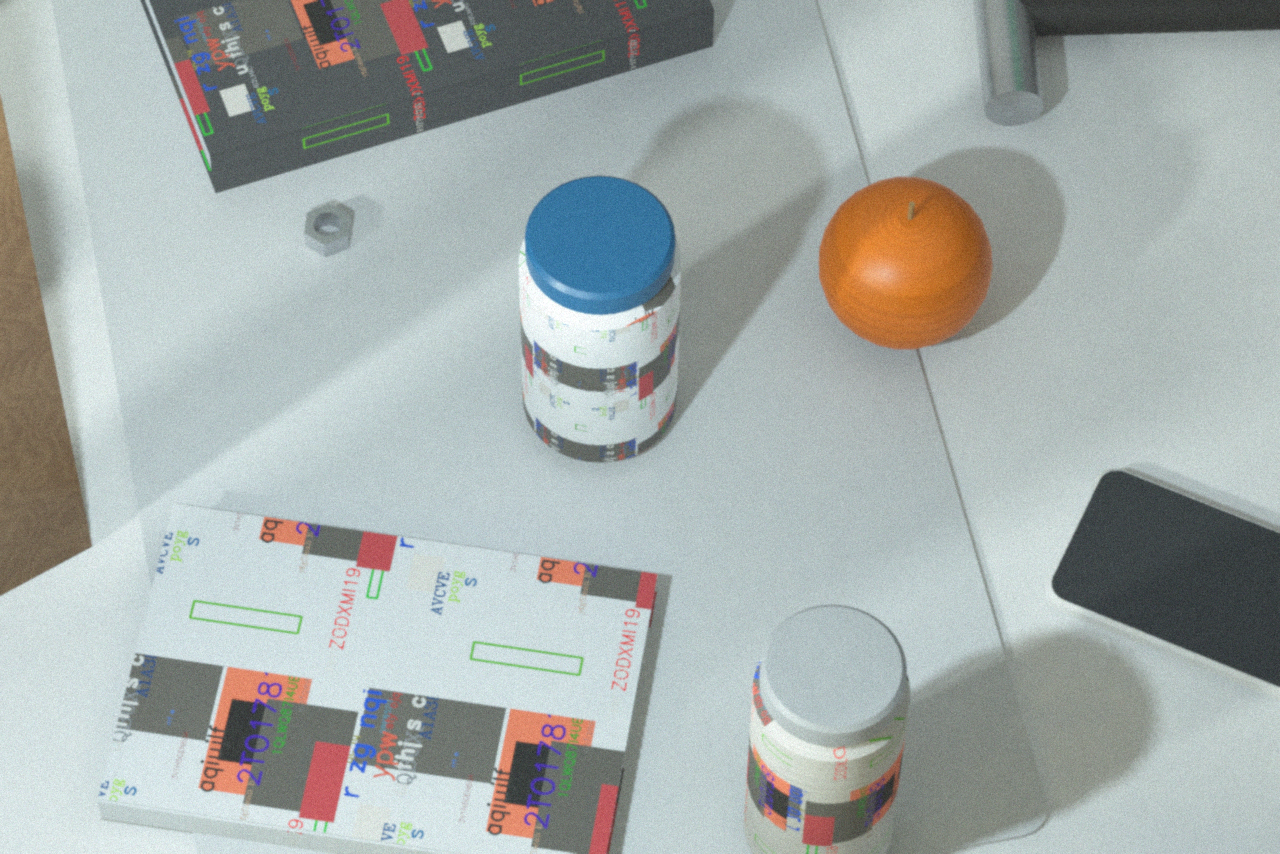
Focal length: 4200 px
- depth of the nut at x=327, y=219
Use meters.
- Around 1.85m.
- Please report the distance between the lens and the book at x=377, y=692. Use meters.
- Around 1.71m.
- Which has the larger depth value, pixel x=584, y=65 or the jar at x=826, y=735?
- Pixel x=584, y=65.
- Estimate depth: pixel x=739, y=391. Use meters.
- Around 1.81m.
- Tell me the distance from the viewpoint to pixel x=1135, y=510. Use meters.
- Around 1.77m.
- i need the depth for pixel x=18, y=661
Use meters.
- Around 1.74m.
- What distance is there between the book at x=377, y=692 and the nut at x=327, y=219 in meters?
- Around 0.24m.
